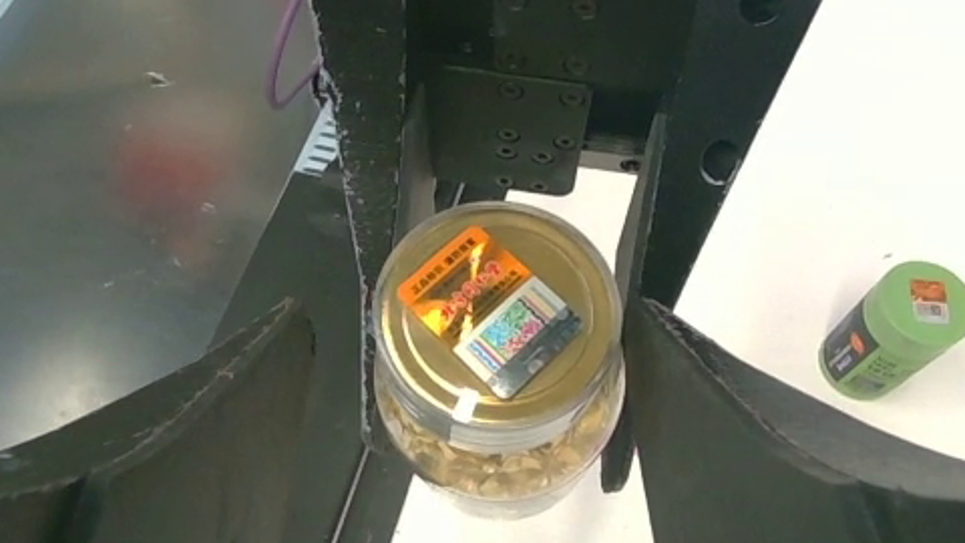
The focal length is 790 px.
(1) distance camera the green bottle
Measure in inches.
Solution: Somewhere near 16.3 inches.
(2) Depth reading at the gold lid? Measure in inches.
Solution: 4.8 inches, roughly.
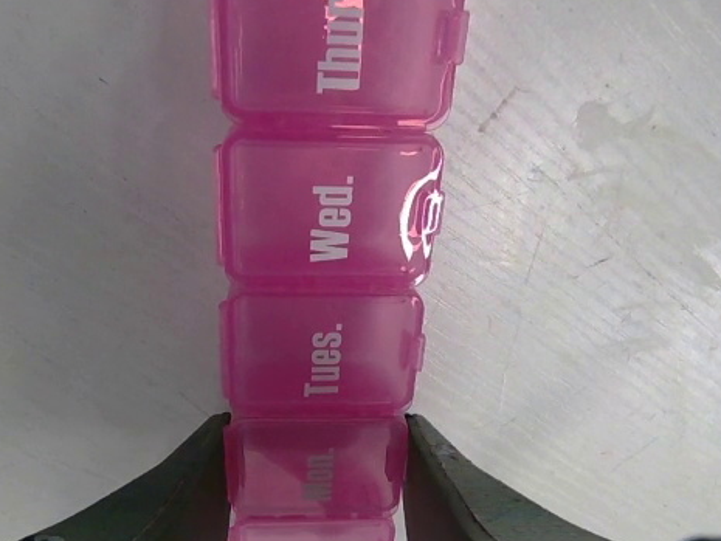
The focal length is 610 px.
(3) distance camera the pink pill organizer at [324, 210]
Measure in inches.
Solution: Somewhere near 4.2 inches.
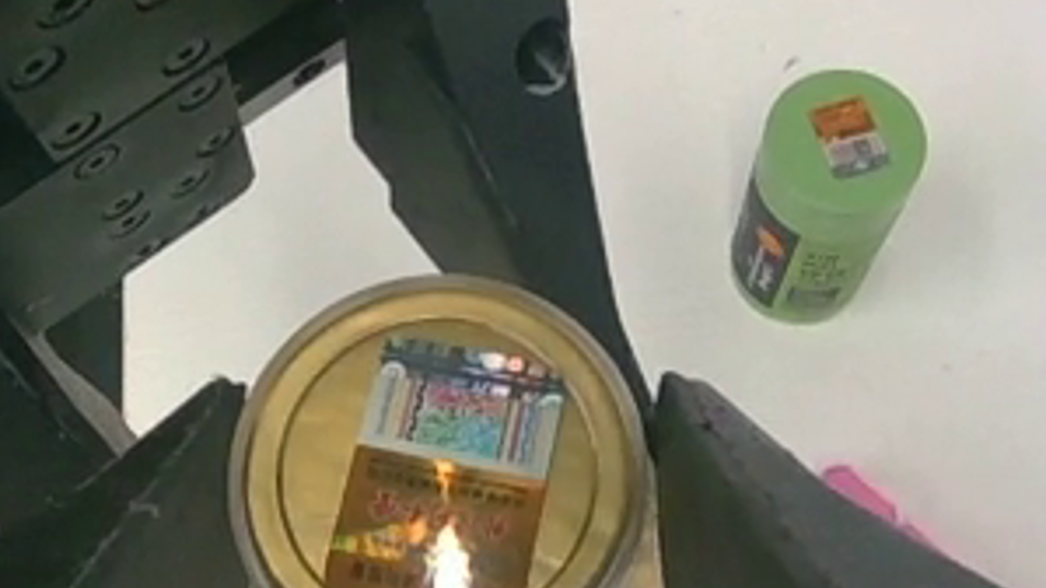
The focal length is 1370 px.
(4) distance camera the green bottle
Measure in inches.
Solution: Somewhere near 16.3 inches.
